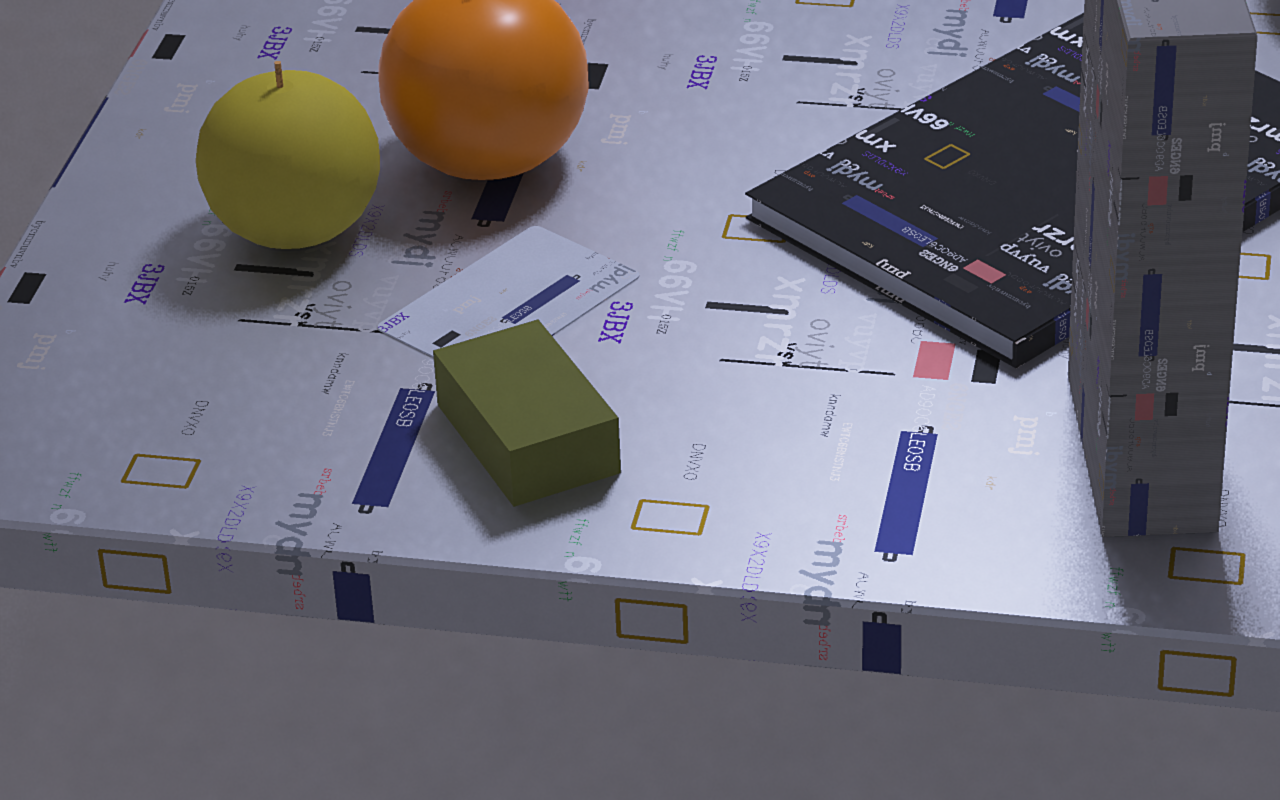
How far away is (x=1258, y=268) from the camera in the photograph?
1.28 meters

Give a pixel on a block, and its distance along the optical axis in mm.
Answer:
[527, 412], 1188 mm

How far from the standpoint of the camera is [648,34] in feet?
4.72

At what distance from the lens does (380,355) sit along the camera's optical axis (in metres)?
1.26

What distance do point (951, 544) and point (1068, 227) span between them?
0.588 ft

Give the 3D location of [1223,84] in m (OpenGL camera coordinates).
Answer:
(0.175, 0.095, -1.059)

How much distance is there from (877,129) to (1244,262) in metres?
0.15

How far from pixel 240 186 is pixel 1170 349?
360 mm

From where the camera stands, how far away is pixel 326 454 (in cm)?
121.2

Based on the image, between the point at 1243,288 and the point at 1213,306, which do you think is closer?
the point at 1213,306

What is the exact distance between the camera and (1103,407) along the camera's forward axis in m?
1.14

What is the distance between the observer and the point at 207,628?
2.30 metres

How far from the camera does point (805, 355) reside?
4.101 ft

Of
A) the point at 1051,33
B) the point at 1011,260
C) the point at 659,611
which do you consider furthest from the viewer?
the point at 1051,33

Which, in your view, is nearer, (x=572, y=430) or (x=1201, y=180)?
(x=1201, y=180)

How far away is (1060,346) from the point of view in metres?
1.25

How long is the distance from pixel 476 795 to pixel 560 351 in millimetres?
982

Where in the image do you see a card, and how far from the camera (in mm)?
(511,292), 1287 mm

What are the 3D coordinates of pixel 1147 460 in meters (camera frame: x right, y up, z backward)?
(0.164, -0.020, -1.141)
